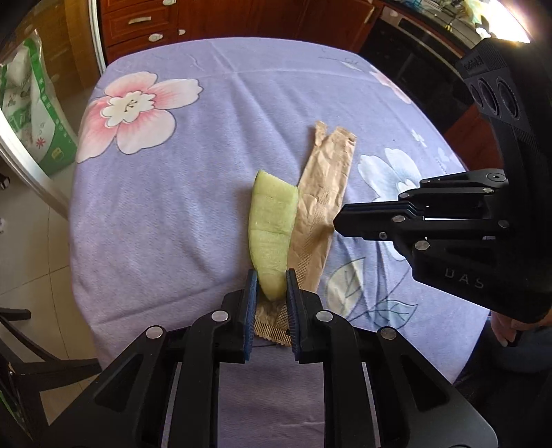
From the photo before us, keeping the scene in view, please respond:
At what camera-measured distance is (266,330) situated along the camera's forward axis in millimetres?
118

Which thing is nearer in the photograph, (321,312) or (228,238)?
(321,312)

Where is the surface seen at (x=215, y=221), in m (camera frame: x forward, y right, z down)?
(0.139, -0.036, -0.002)

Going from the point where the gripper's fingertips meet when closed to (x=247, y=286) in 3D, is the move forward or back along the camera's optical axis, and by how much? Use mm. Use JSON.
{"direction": "back", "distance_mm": 28}

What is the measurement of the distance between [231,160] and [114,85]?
0.219 m

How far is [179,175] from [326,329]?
0.456 feet

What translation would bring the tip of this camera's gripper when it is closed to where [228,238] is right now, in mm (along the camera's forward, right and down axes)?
(6, -27, -25)

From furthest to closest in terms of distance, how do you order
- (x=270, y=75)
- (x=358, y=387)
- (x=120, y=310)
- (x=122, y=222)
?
(x=270, y=75) → (x=122, y=222) → (x=120, y=310) → (x=358, y=387)

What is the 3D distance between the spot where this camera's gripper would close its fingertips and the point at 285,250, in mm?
21

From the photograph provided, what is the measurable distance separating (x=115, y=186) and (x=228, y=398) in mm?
169

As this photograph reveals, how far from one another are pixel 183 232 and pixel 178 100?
15.0 cm

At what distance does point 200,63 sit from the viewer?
0.217 metres

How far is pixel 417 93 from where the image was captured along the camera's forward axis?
4.371 feet

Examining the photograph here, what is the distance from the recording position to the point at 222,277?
0.125 metres

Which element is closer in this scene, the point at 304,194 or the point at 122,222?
the point at 122,222

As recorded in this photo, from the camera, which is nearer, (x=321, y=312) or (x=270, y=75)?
(x=321, y=312)

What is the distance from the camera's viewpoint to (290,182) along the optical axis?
0.538 ft

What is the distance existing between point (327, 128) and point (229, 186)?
0.129 meters

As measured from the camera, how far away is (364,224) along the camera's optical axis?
0.119 metres

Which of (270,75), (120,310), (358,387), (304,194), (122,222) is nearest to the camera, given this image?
(358,387)

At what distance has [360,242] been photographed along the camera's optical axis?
156mm

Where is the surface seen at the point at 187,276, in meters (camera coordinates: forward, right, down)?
(0.121, -0.051, 0.032)

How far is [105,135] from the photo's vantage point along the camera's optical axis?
14.6cm

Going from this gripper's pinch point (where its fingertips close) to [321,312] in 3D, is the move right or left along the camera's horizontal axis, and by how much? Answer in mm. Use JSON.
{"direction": "right", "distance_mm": 21}

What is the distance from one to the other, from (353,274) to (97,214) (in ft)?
0.646

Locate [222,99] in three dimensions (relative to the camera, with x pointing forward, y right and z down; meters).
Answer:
(0.190, -0.050, -0.130)

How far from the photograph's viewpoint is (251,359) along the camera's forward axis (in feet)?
0.357
